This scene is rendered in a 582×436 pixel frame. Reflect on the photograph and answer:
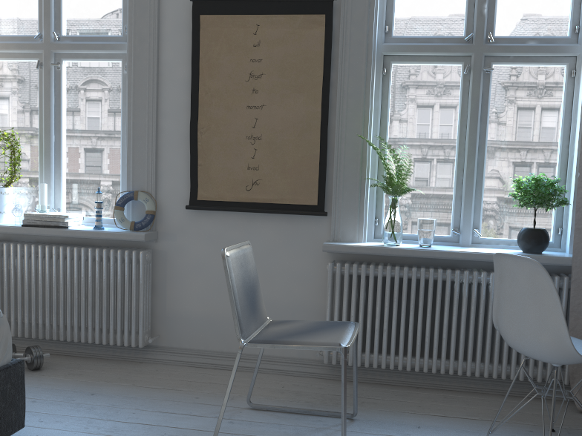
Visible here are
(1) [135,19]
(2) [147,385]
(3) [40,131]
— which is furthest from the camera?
(3) [40,131]

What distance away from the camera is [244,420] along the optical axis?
9.43 ft

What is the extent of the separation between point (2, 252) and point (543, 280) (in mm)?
2939

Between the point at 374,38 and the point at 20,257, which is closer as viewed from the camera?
the point at 374,38

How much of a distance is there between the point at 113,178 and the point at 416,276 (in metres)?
1.85

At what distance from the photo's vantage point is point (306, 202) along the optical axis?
353 centimetres

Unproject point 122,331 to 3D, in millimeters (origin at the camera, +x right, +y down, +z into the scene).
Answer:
(-946, 637, 3687)

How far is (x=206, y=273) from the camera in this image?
370 centimetres

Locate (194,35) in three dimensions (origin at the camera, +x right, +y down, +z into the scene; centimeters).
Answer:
(-51, -97, 360)

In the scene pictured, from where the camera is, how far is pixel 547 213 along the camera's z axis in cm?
346

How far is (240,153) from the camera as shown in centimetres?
359

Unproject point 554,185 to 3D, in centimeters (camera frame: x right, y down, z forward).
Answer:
(128, -16, 320)

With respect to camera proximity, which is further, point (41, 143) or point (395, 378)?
point (41, 143)

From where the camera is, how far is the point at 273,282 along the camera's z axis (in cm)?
363

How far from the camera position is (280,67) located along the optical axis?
352 cm

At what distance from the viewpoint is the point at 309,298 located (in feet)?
11.8

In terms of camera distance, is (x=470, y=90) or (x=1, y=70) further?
(x=1, y=70)

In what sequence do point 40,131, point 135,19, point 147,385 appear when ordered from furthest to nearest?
point 40,131 > point 135,19 > point 147,385

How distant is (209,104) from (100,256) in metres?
1.03

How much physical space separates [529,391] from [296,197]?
62.4 inches

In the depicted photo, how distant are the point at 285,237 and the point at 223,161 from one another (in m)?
0.54

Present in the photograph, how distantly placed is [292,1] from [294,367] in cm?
195

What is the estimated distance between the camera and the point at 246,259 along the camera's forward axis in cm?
278
